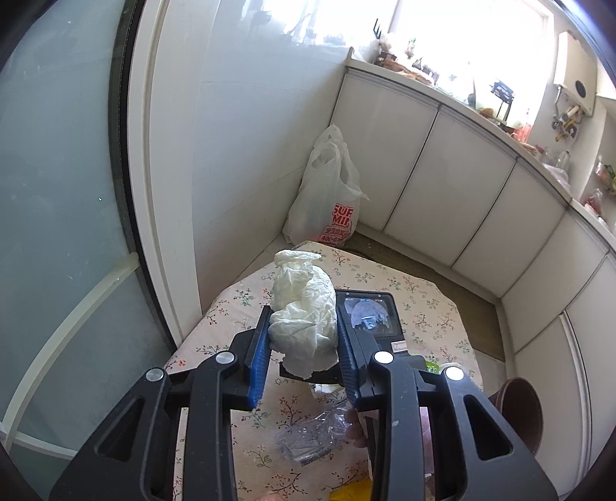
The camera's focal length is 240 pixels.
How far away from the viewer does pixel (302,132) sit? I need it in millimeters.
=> Approx. 714 millimetres.
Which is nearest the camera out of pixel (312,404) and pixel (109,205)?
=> Pixel (109,205).
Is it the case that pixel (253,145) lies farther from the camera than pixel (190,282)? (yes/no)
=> Yes.
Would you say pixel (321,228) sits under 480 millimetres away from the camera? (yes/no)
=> No.
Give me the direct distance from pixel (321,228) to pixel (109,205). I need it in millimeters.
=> Approx. 803 millimetres.
